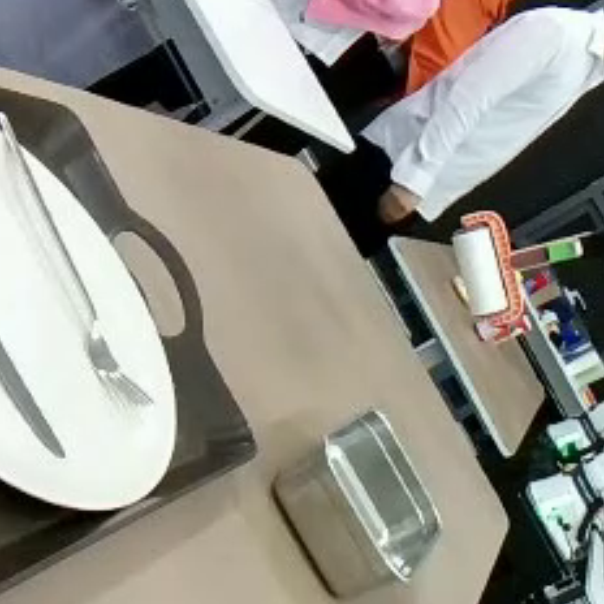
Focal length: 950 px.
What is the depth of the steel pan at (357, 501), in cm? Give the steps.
Real size ≈ 11.8 cm
Edge pixels: (320, 435), (397, 581)
Size in pixels = √((397 - 320)² + (581 - 435)²) = 165 px
Distance = focal length · real size / size in pixels = 950 · 11.8 / 165 = 67.9 cm
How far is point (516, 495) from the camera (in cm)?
218.7
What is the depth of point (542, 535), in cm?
217.8
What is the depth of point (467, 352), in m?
2.373
